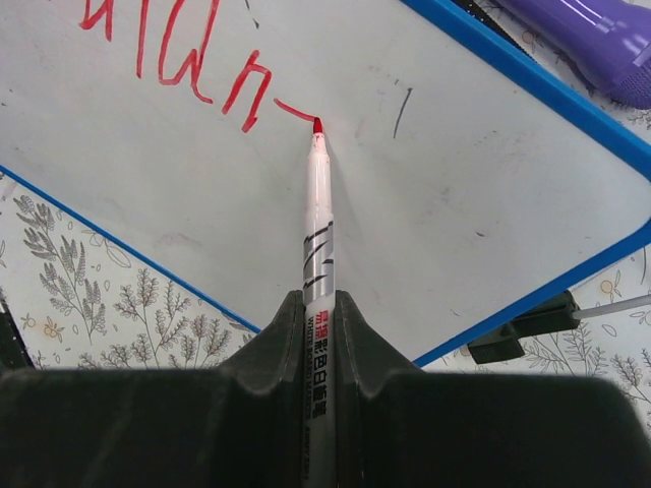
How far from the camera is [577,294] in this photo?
0.266m

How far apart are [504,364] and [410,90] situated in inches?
8.47

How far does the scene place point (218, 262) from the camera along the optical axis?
22.2 cm

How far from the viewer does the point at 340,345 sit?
0.299 feet

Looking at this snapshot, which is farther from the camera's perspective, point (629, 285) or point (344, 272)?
point (629, 285)

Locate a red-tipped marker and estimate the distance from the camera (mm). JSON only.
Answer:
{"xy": [318, 193], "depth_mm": 130}

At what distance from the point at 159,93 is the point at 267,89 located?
0.050 m

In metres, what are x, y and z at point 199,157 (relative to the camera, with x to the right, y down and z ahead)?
(-0.055, -0.040, 0.173)

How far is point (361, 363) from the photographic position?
0.080 metres

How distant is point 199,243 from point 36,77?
4.12 inches

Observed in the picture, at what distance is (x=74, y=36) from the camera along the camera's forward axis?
15.5cm

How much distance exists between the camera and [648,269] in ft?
0.874

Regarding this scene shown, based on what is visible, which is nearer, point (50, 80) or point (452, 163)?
point (452, 163)

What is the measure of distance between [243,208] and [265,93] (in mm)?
60

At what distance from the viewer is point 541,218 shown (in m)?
0.130

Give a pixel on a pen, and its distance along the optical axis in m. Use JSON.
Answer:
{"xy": [318, 224], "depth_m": 0.127}

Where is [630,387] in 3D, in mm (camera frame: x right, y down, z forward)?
(205, 94, 266)

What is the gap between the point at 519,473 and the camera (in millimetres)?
28

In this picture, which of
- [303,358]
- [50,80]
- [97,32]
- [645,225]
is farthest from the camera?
[50,80]
